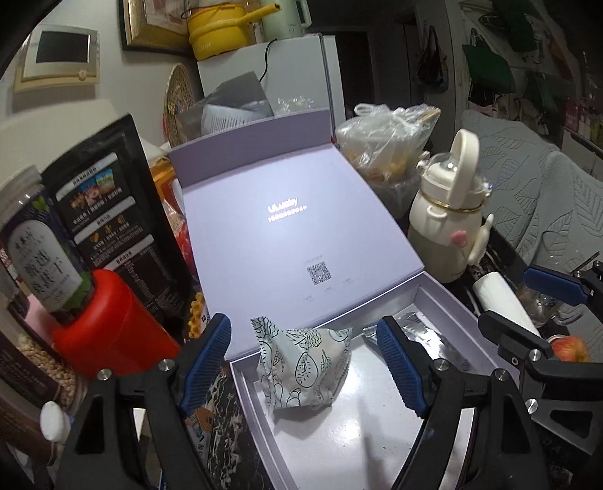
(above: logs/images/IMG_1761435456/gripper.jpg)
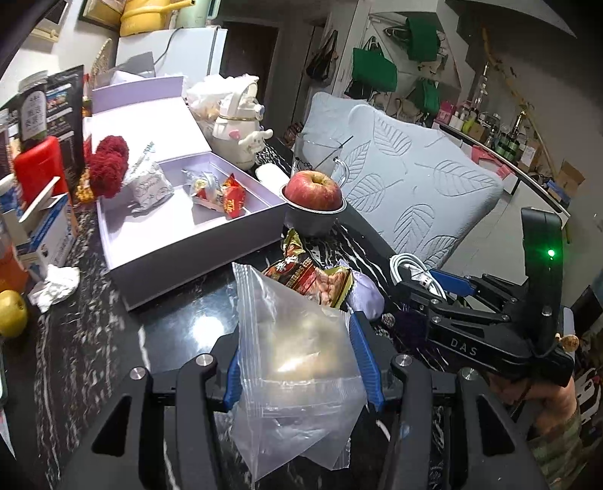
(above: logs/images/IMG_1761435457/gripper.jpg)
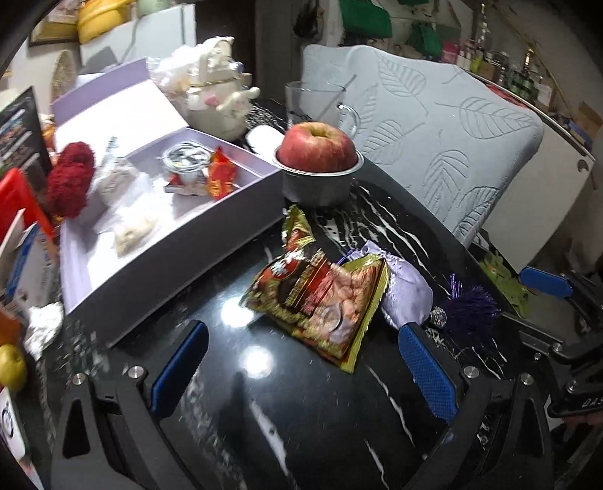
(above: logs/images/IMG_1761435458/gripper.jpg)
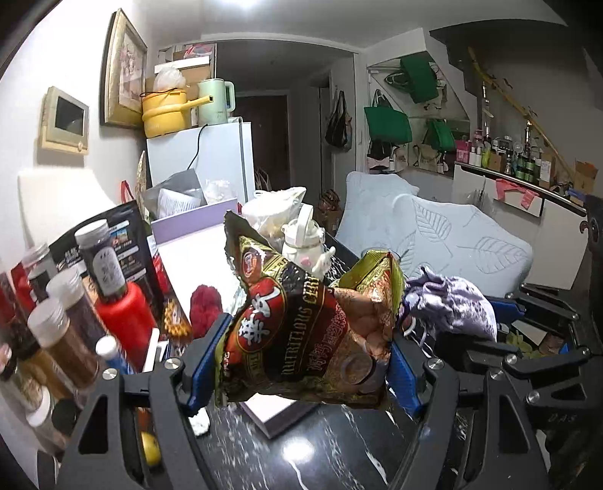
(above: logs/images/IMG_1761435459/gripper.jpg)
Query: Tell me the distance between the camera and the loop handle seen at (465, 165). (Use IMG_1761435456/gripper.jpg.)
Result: 17.3 centimeters.
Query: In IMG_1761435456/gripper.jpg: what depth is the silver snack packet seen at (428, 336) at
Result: 18.4 centimeters from the camera.
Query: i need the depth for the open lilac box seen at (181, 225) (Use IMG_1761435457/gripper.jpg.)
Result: About 29.7 centimeters from the camera.
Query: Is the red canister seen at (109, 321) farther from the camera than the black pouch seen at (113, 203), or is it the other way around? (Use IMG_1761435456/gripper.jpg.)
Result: Looks like the black pouch.
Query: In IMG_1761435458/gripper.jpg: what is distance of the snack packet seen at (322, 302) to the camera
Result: Depth: 14.4 centimeters.
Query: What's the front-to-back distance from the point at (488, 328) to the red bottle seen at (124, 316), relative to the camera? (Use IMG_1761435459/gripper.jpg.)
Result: The gap is 17.5 centimeters.
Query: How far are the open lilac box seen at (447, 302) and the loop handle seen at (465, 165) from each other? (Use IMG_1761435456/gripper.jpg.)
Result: About 13.9 centimeters, straight-line.
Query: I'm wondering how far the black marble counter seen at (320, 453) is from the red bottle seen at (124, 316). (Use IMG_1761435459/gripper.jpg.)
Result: roughly 34.1 centimeters
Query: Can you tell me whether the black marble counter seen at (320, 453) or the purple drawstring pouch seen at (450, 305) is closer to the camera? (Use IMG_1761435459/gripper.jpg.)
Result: Closer: the purple drawstring pouch
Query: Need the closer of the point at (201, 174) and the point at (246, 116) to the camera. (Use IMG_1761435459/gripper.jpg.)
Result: The nearer one is the point at (201, 174).
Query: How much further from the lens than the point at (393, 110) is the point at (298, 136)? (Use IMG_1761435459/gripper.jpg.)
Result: 184.5 centimeters more distance.
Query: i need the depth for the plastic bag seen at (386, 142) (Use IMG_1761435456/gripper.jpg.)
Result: Somewhere near 28.4 centimeters.
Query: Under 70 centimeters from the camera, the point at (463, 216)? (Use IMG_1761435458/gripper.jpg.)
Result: Yes
